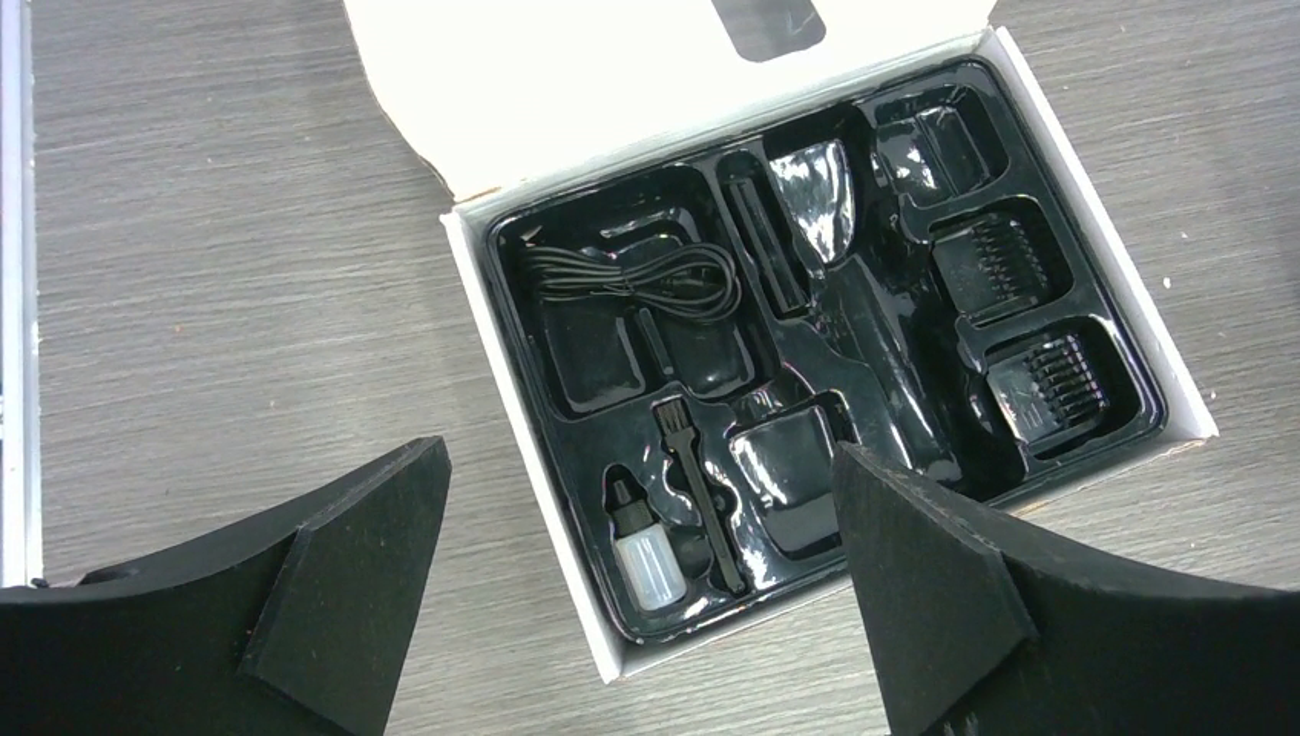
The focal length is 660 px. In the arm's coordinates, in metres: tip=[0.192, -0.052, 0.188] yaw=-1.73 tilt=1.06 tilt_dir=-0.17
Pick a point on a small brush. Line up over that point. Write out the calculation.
Small brush: pixel (670, 413)
Spot straight below the gripper: (637, 472)
Offset right in the image ≈ 0.013 m
Offset up in the image ≈ 0.024 m
Image right, in the arm's axes = (cos(yaw), sin(yaw)) = (cos(-1.73), sin(-1.73)) = (-0.159, -0.987)
Image up, in the arm's axes = (-sin(yaw), cos(yaw)) = (0.987, -0.159)
Move = offset right × image right + offset up × image up = 0.013 × (-0.159, -0.987) + 0.024 × (0.987, -0.159) = (0.022, -0.017) m
Target = tip + move = (0.192, -0.052) + (0.022, -0.017) = (0.214, -0.069) m
Distance to move = √(0.022² + (-0.017)²) = 0.028 m
Lined up already (within 0.02 m)? 0.028 ≥ 0.02, so no
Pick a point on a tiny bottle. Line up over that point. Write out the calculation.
Tiny bottle: pixel (643, 548)
Spot straight below the gripper: (637, 472)
Offset right in the image ≈ 0.002 m
Offset up in the image ≈ -0.030 m
Image right, in the arm's axes = (cos(yaw), sin(yaw)) = (cos(-1.73), sin(-1.73)) = (-0.159, -0.987)
Image up, in the arm's axes = (-sin(yaw), cos(yaw)) = (0.987, -0.159)
Move = offset right × image right + offset up × image up = 0.002 × (-0.159, -0.987) + (-0.030) × (0.987, -0.159) = (-0.030, 0.003) m
Target = tip + move = (0.192, -0.052) + (-0.030, 0.003) = (0.162, -0.049) m
Distance to move = √((-0.030)² + 0.003²) = 0.030 m
Lined up already (within 0.02 m)? 0.030 ≥ 0.02, so no
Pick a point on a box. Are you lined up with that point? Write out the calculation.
Box: pixel (589, 91)
Spot straight below the gripper: (637, 472)
Offset right in the image ≈ -0.022 m
Offset up in the image ≈ 0.168 m
Image right, in the arm's axes = (cos(yaw), sin(yaw)) = (cos(-1.73), sin(-1.73)) = (-0.159, -0.987)
Image up, in the arm's axes = (-sin(yaw), cos(yaw)) = (0.987, -0.159)
Move = offset right × image right + offset up × image up = -0.022 × (-0.159, -0.987) + 0.168 × (0.987, -0.159) = (0.169, -0.005) m
Target = tip + move = (0.192, -0.052) + (0.169, -0.005) = (0.361, -0.057) m
Distance to move = √(0.169² + (-0.005)²) = 0.169 m
Lined up (within 0.02 m)? 0.169 ≥ 0.02, so no
